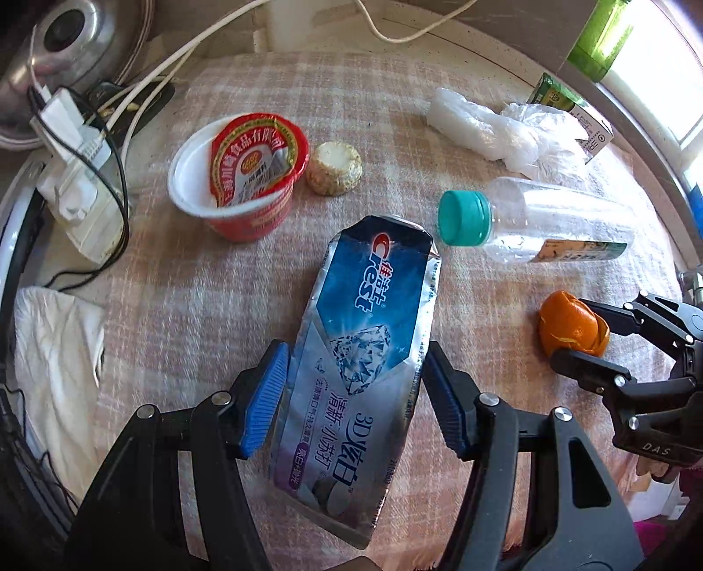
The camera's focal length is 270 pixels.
Pixel (179, 118) is at a depth of 202 millimeters.
Pixel (560, 338) appears at a camera distance of 151 millimeters.
distance from pixel (462, 450) to pixel (444, 95) is roughly 271 millimeters
The estimated distance from pixel (209, 110) to pixel (323, 196) is 162 millimeters.
The camera's distance to pixel (210, 310) comes out to 170 millimeters.
In this image, the depth of pixel (323, 196) is roughly 199 millimeters.
Of pixel (462, 450) and pixel (209, 110), the lower depth value goes to pixel (462, 450).
